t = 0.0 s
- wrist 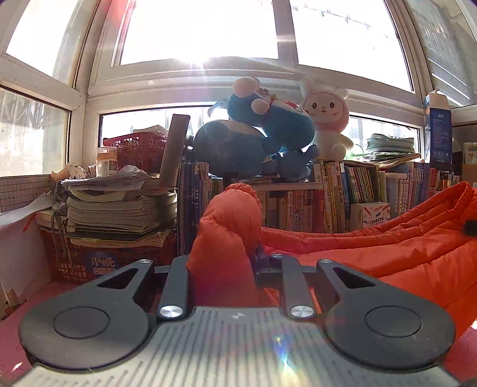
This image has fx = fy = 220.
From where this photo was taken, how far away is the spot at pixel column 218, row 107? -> 0.555 m.
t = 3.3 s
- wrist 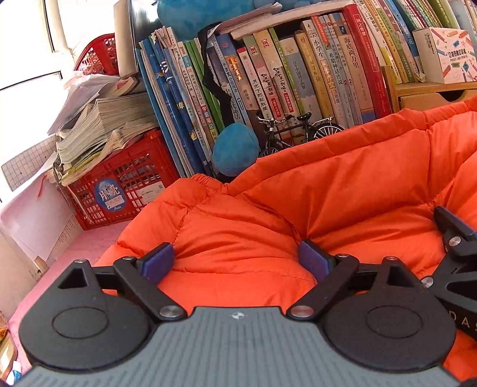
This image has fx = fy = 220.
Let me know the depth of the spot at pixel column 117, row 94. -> 0.316 m.
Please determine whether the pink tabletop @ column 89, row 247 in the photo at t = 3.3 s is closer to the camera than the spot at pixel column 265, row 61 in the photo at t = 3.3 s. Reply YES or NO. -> NO.
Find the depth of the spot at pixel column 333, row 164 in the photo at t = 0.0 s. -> 0.590 m.
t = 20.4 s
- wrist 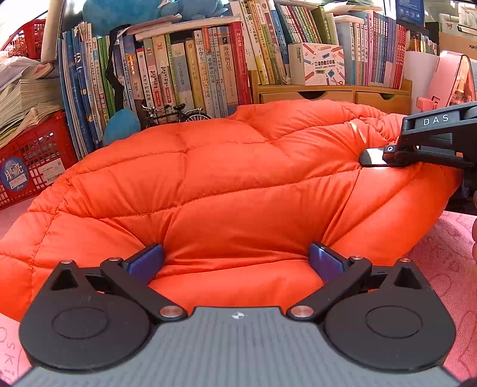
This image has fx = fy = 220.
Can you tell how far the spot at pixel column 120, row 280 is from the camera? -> 0.071 m.
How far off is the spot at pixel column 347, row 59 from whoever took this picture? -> 0.428 m.
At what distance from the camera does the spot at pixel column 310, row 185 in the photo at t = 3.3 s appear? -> 0.150 m.
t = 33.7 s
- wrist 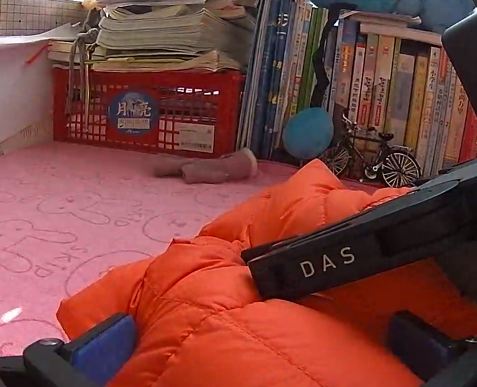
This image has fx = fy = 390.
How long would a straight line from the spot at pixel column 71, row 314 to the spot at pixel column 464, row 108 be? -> 0.577 m.
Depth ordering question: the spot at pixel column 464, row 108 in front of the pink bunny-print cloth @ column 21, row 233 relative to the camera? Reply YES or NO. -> NO.
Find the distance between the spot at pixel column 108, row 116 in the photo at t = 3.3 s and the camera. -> 0.287 m.
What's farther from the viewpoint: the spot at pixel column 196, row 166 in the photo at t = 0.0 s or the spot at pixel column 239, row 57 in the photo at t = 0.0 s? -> The spot at pixel column 239, row 57 in the photo at t = 0.0 s.
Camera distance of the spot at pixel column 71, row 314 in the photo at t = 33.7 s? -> 0.145 m.
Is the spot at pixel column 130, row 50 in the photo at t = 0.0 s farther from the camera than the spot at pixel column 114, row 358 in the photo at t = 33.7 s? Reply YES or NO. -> YES.
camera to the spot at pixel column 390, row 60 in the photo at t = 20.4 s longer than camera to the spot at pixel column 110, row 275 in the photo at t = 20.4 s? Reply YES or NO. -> YES.
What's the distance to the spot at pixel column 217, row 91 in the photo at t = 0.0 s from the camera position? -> 0.668 m.
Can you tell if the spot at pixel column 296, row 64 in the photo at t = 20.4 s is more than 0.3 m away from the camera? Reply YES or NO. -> YES.
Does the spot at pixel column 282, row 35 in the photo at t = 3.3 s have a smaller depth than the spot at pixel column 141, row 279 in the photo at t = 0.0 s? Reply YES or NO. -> NO.
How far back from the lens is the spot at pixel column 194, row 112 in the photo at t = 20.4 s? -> 0.419 m.
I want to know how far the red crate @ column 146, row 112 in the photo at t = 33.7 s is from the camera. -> 0.635 m.
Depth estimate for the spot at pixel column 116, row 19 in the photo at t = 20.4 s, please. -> 0.273 m.
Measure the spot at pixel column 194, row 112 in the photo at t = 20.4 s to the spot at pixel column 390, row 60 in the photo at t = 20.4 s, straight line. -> 0.577 m.
